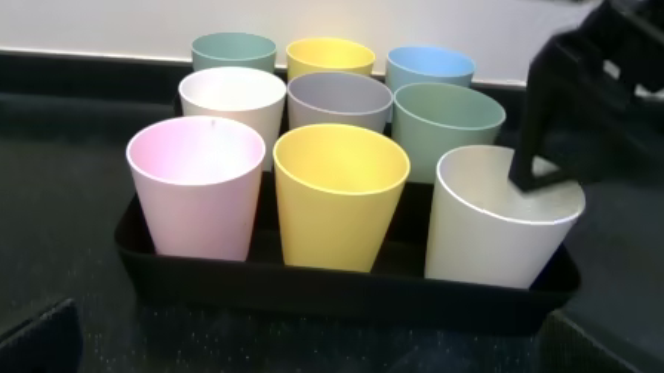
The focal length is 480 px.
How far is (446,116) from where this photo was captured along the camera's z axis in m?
0.379

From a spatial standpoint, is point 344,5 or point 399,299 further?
point 344,5

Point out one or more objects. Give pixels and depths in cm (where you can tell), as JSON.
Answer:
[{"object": "pink cup", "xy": [197, 187], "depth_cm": 23.4}, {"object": "white cup", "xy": [231, 95], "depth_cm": 35.8}, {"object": "cream plastic cup", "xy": [494, 219], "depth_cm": 24.7}, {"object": "mint green cup", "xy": [445, 117]}, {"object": "black plastic tray", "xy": [266, 289], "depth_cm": 26.9}, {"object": "grey cup", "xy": [338, 101]}]

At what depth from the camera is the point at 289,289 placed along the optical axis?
0.269 metres

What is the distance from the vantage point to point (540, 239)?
252mm

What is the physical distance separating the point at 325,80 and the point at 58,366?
0.313 metres

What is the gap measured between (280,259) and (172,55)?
279 millimetres

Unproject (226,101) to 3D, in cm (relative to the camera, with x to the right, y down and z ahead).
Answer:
(-8.0, -6.4, 35.6)

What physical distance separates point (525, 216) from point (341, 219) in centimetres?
11.0

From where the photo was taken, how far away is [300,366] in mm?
260

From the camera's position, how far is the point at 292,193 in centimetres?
25.2

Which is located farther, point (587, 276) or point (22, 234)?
point (587, 276)

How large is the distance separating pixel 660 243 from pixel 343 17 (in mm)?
326

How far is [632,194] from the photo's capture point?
45.1 cm

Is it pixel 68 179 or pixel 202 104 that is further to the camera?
pixel 68 179

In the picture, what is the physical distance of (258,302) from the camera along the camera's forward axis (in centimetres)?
27.6

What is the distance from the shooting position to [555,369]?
0.096 metres

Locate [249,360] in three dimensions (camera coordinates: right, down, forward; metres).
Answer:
(-0.045, 0.095, 0.258)
